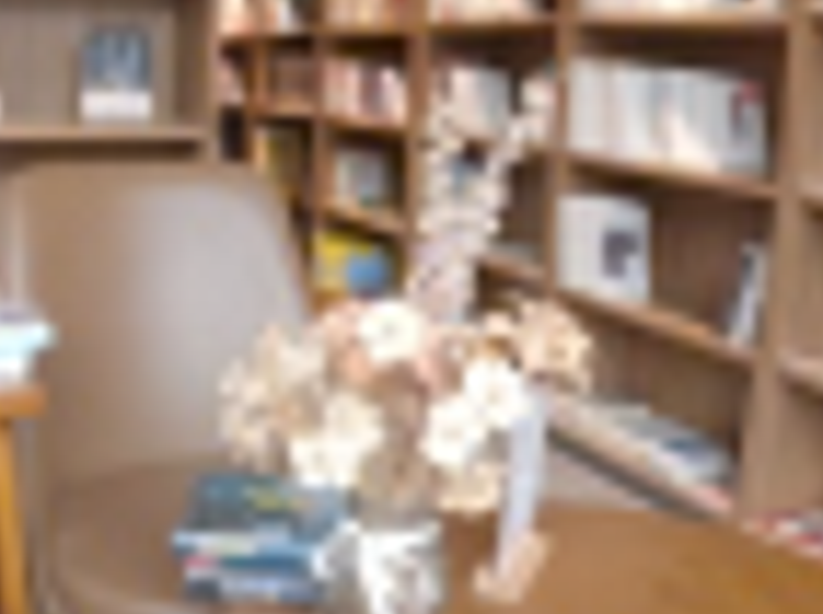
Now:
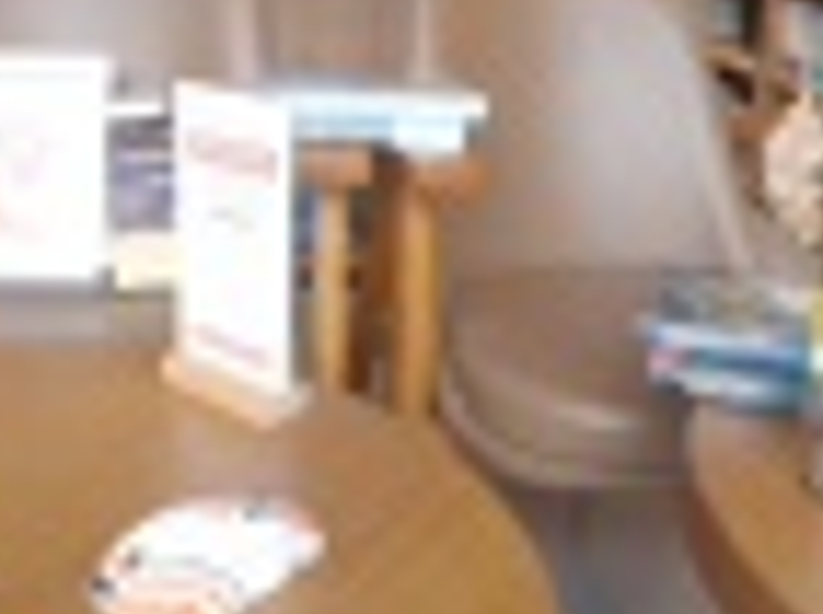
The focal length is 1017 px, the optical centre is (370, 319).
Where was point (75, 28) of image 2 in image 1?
out of view
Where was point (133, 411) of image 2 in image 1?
out of view
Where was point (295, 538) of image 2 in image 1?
out of view
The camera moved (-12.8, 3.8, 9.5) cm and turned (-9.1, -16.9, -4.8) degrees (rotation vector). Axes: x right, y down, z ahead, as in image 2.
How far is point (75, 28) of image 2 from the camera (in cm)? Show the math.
Same point in image 1: out of view, so can't triangulate
Depth ≈ 120.4 cm
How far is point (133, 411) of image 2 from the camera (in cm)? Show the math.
Same point in image 1: out of view, so can't triangulate
Depth ≈ 66.9 cm
